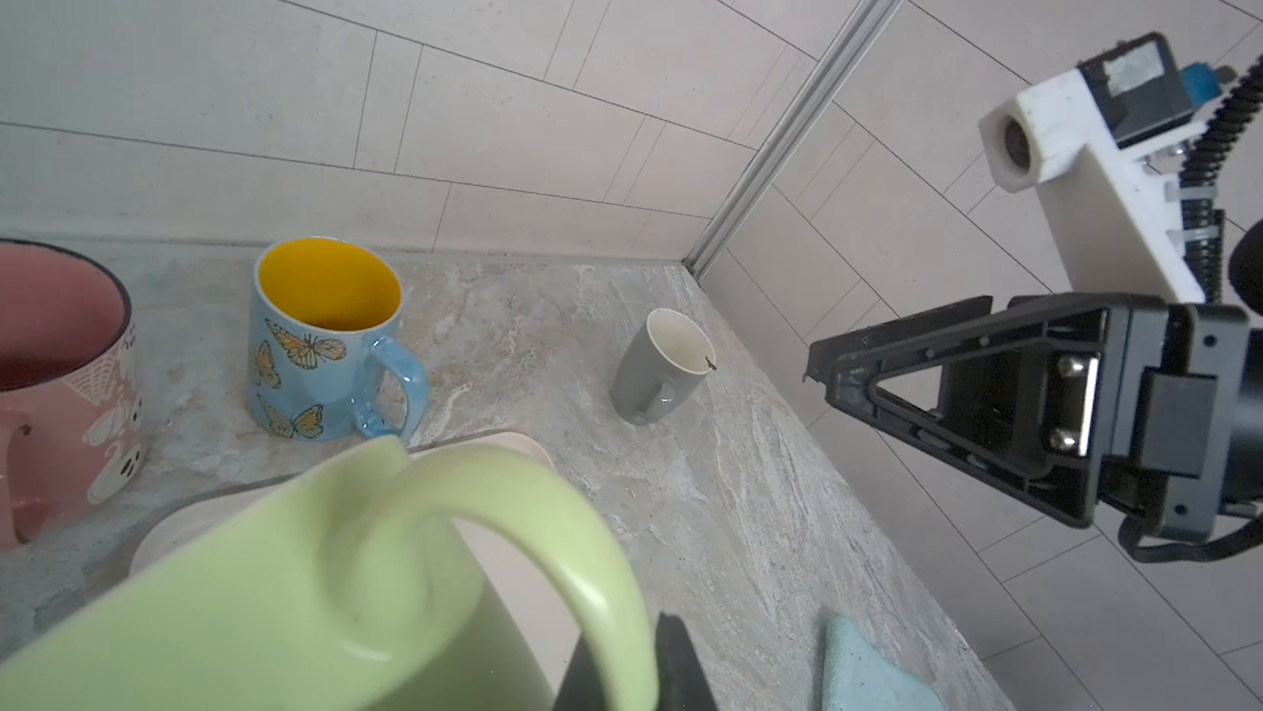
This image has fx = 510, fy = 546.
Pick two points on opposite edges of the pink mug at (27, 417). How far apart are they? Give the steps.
Physical size ≈ 14.2 cm
Edge pixels: (27, 242), (27, 540)
Size in the image = 540 − 242 = 298 px
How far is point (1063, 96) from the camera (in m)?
0.176
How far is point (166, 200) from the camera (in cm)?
42.3
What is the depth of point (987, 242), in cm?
61.4
